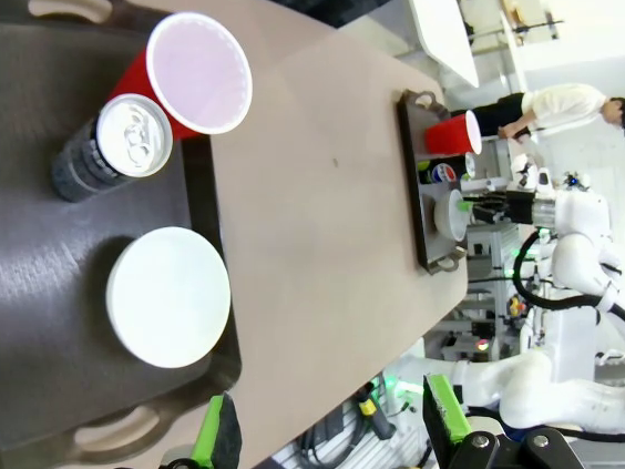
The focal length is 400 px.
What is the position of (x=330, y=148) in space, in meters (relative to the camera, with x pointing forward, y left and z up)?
(0.614, -0.029, 0.134)

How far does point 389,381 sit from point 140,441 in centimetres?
76.2

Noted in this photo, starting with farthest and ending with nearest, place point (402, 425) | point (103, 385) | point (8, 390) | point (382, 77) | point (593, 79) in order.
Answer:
point (593, 79), point (402, 425), point (382, 77), point (103, 385), point (8, 390)

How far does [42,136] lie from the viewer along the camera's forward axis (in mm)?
278

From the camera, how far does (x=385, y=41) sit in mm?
1201

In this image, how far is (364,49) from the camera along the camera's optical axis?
2.378 ft

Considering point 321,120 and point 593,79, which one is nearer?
point 321,120

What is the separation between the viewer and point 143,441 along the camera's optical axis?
1.104ft

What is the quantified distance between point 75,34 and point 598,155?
14.373ft

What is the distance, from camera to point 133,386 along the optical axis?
34.0 cm

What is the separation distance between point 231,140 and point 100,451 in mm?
369

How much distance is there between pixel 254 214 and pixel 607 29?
4519 millimetres

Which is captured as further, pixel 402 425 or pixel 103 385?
pixel 402 425

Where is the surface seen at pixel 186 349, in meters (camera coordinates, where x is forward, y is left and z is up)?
(0.330, 0.110, -0.100)

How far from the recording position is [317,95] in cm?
59.8

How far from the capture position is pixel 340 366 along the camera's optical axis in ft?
1.949

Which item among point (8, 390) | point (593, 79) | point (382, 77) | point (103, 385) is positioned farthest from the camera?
point (593, 79)

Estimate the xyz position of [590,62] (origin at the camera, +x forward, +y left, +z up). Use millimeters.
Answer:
(3050, -2753, 1719)

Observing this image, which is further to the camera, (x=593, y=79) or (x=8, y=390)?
(x=593, y=79)

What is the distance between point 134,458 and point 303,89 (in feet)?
1.726

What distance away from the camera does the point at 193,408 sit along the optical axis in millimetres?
373

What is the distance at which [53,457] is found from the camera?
0.253 m

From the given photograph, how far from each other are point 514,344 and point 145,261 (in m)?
2.533
